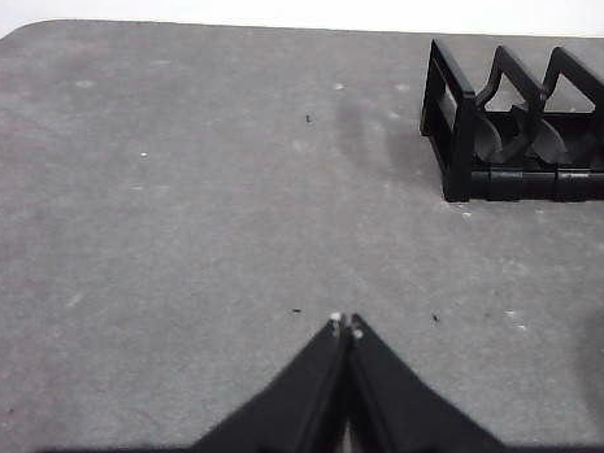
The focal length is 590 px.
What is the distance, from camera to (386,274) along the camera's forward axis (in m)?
0.331

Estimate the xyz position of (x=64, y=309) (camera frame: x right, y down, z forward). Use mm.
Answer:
(-118, 41, 306)

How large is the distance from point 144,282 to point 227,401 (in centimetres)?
9.5

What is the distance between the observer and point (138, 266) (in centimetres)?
33.4

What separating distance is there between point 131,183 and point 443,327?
0.232 meters

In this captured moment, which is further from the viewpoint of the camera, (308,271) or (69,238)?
(69,238)

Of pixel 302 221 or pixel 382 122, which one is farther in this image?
pixel 382 122

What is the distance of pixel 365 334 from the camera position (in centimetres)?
11.8

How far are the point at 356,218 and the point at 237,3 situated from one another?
0.458 meters

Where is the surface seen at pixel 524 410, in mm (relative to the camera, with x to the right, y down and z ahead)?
(97, 81, 254)

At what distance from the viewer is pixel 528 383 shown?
26.6 centimetres

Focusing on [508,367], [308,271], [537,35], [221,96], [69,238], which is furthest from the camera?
[537,35]

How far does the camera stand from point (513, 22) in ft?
2.400

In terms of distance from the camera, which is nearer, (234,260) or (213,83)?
(234,260)

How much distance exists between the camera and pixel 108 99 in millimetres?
531

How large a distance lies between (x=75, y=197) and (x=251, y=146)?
0.435 ft

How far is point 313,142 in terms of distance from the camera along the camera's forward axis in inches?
18.48

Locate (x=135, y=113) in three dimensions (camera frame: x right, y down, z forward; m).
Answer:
(-0.139, -0.095, 0.508)

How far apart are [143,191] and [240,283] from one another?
11.9cm

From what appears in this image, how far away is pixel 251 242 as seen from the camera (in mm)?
356

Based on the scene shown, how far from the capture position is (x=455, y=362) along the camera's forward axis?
0.277 metres

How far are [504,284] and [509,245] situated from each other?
0.040 m

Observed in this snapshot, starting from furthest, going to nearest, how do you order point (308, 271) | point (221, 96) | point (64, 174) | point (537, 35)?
point (537, 35), point (221, 96), point (64, 174), point (308, 271)
